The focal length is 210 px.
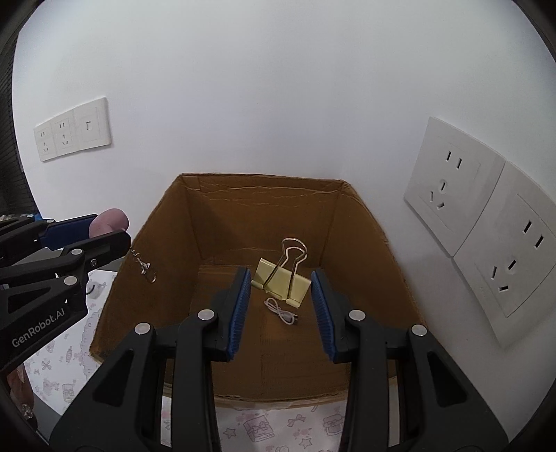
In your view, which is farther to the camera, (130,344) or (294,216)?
(294,216)

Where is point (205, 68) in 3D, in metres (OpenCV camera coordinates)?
(-0.102, -0.207, 0.228)

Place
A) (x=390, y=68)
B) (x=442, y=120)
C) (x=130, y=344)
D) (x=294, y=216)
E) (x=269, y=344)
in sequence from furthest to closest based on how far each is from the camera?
(x=294, y=216) > (x=269, y=344) > (x=390, y=68) > (x=442, y=120) > (x=130, y=344)

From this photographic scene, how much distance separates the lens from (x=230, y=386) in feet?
0.80

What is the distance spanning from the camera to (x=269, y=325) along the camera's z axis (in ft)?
1.09

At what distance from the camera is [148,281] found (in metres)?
0.21

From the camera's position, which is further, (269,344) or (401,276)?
(269,344)

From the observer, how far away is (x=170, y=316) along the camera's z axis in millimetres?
258

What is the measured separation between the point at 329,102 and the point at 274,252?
293 mm

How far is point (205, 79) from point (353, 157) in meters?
0.25

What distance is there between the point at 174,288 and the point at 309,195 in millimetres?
261

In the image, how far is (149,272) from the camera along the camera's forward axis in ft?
0.70

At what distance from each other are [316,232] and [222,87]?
29.2cm

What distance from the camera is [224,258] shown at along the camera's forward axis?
0.43 metres

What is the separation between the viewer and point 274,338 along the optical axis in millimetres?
316

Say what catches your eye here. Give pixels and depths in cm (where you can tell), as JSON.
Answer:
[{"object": "yellow binder clip", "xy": [282, 282], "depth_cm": 11.8}, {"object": "box", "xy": [264, 208], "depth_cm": 36.2}, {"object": "white cable", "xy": [281, 313]}, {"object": "heart", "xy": [111, 219], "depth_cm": 11.7}]

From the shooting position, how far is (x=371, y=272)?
241 millimetres

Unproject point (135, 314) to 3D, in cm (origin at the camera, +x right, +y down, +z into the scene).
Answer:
(-15.1, 9.9, 17.0)
